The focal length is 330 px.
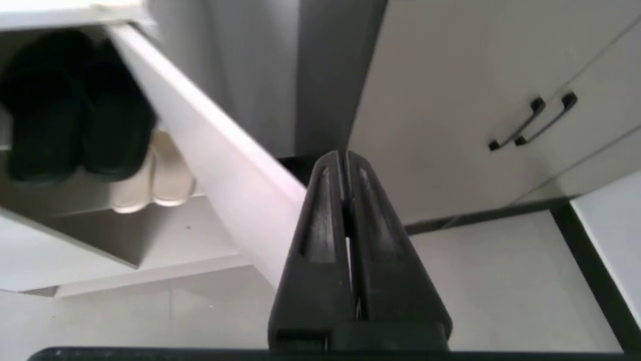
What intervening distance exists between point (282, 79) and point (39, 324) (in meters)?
1.00

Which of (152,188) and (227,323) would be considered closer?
(152,188)

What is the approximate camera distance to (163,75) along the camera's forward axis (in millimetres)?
212

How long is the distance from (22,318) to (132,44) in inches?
45.55

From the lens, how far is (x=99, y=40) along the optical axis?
18.32 inches

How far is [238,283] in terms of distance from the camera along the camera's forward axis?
3.448 ft

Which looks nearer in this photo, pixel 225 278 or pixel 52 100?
pixel 52 100

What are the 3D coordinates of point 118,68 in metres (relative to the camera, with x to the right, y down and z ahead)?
(-0.270, -0.151, 0.443)

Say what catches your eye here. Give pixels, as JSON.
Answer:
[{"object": "dark sideboard", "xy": [451, 100]}]

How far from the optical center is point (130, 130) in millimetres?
430

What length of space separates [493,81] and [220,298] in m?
0.96

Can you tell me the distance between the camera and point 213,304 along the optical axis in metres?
1.02

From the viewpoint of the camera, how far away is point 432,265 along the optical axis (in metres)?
1.12

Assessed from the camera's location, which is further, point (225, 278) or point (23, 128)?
point (225, 278)

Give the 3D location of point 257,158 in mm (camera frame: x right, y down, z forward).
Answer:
(-34, -12, 185)

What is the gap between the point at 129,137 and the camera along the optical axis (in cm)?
42.7

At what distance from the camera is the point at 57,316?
3.188ft

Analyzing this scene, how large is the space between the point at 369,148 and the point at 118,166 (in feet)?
1.09
